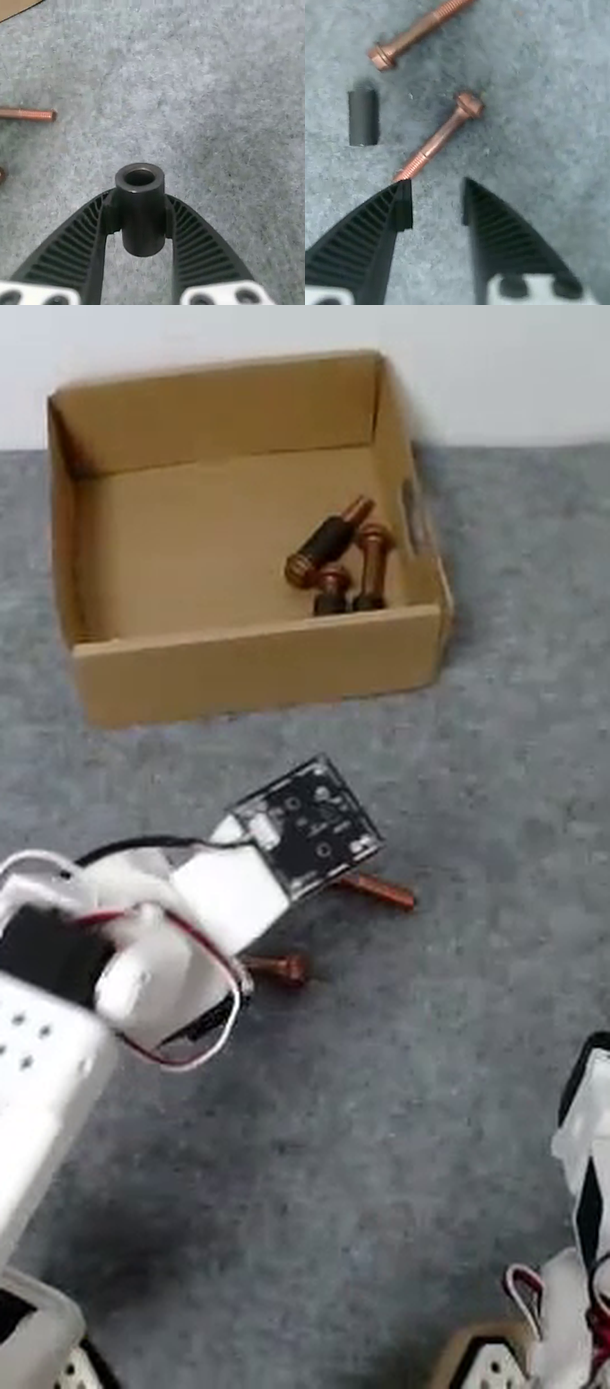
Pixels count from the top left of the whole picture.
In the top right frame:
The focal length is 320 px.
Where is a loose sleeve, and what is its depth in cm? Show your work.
Location: (363, 117)
Opposite edges: (348, 116), (378, 115)
Span in pixels = √((378 - 348)² + (116 - 115)²) = 30 px
Actual span ≈ 1.8 cm
Distance from the camera = focal length × actual span / span in pixels = 320 × 1.8 / 30 = 19.2 cm
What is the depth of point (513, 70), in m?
0.188
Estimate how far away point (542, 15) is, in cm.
18.5
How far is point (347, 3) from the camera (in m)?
0.215
